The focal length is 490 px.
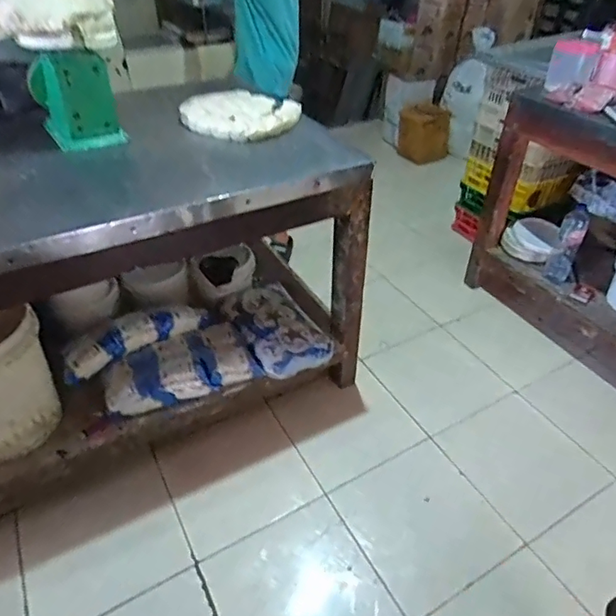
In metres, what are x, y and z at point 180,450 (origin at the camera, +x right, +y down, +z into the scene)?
(-0.409, 0.458, 1.586)

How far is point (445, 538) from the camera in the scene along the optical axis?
1.373 metres

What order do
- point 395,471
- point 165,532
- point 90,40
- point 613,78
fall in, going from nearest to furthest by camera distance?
point 90,40 < point 165,532 < point 395,471 < point 613,78

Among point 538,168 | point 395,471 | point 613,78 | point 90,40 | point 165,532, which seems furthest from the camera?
point 538,168

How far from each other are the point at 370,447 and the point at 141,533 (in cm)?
76.3

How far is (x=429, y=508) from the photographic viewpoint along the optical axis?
1.426m

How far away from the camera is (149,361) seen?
145.1cm

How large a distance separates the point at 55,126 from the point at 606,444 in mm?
1930

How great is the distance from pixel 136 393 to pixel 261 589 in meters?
0.621

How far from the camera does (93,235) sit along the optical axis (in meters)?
1.025

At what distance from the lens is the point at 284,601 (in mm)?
1261

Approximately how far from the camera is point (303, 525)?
140.2 centimetres

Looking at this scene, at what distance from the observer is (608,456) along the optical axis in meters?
1.578

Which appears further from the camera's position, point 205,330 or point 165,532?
point 205,330

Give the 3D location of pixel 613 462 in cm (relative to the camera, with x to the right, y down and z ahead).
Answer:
(96.9, 48.9, 156.2)

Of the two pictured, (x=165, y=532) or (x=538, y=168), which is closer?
(x=165, y=532)

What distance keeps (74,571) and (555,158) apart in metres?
2.200

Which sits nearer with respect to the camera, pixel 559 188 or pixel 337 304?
pixel 337 304

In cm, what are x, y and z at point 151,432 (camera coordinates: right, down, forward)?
(-45.3, 36.0, 142.9)

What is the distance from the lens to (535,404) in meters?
1.738

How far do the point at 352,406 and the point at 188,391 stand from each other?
0.589m

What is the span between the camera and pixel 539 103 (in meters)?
1.649

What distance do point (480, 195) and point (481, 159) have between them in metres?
0.169
